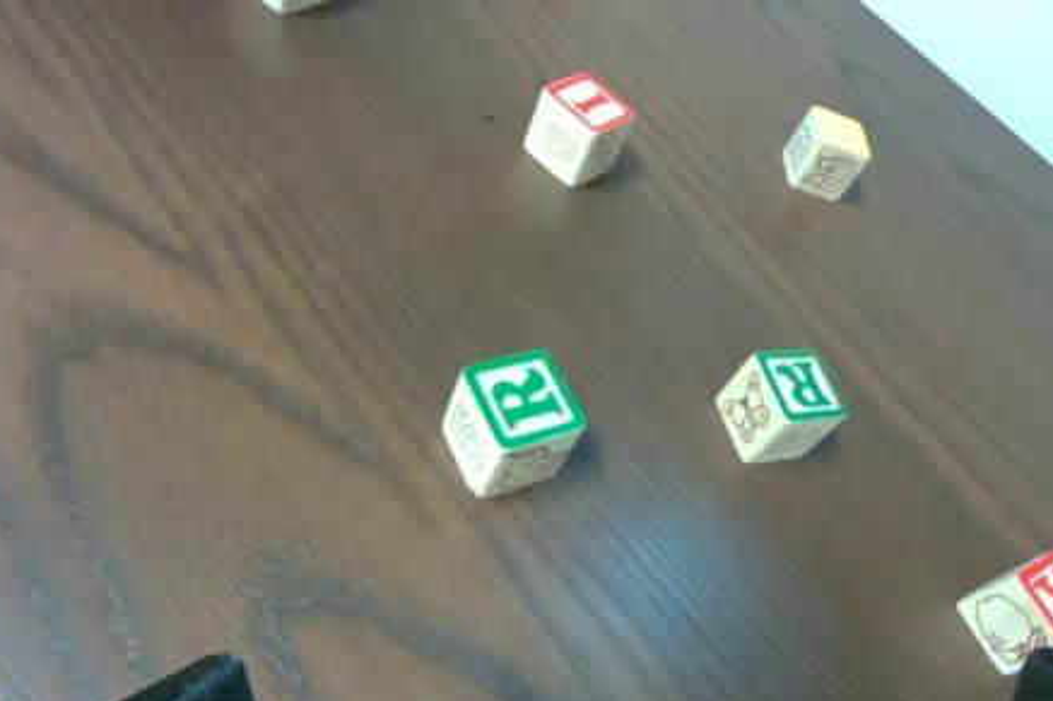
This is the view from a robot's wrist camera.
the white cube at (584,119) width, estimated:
1.5 inches
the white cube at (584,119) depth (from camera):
12.2 inches
